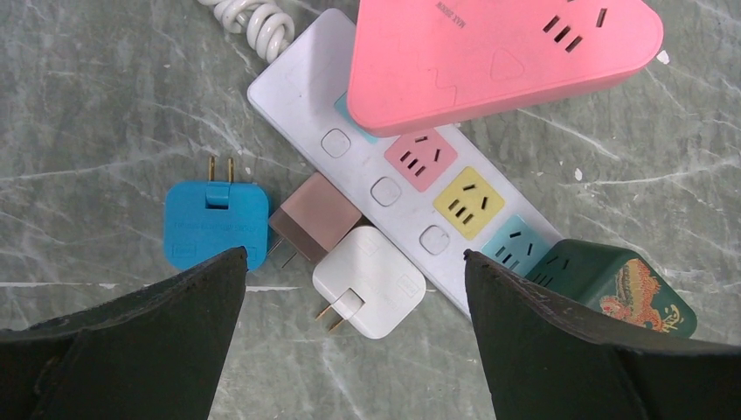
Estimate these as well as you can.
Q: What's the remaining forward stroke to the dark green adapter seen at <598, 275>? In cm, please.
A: about 1.1 cm
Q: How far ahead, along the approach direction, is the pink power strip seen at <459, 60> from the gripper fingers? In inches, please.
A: about 3.0 in
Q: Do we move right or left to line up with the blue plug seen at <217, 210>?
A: left
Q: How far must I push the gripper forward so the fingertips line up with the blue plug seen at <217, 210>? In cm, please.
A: about 6.9 cm
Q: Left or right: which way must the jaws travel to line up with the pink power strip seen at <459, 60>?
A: right
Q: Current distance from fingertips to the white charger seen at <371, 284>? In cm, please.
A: about 9.8 cm
